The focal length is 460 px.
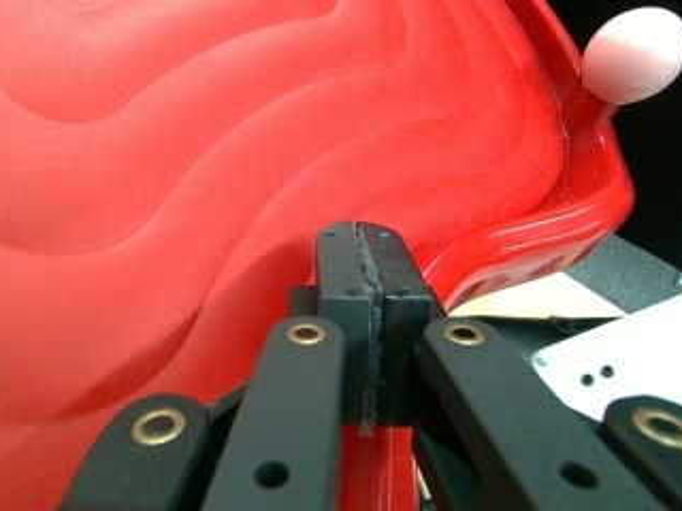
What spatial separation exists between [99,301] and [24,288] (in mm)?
14

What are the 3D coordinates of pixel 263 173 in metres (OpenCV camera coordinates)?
(-0.020, -0.021, 0.119)

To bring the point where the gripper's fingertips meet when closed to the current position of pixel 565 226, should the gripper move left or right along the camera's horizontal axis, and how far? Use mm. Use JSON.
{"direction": "right", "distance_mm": 64}

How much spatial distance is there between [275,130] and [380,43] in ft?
0.171

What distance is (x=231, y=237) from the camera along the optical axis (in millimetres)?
110

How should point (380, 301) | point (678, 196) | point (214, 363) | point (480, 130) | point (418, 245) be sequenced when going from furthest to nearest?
point (678, 196)
point (480, 130)
point (418, 245)
point (214, 363)
point (380, 301)

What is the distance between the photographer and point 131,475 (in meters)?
0.049

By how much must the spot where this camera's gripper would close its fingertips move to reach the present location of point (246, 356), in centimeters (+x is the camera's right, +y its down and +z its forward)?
(-2.3, 1.6, -1.2)

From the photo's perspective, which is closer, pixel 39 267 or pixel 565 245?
pixel 39 267

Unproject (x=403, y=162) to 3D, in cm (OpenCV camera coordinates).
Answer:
(1.9, -2.9, 14.5)

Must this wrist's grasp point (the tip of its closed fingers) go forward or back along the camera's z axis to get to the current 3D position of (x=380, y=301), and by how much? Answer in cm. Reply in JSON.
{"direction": "back", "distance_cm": 3.1}

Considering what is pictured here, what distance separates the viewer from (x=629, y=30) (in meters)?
0.162

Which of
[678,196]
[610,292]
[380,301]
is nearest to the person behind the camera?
[380,301]

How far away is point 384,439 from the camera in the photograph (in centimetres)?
8.7

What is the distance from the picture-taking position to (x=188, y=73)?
0.111 m

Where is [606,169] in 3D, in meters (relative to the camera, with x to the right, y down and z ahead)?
(0.092, -0.030, 0.166)

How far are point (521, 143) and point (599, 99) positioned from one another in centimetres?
3.5

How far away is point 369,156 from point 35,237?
0.296ft

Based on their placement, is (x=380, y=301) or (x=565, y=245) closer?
(x=380, y=301)

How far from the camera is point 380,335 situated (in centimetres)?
8.2

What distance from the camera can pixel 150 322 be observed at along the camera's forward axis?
96 millimetres

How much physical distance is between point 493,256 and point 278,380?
82 millimetres

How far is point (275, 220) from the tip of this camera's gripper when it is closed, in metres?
0.025

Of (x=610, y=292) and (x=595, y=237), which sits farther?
(x=610, y=292)

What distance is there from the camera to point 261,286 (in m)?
0.113

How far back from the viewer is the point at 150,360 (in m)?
0.096
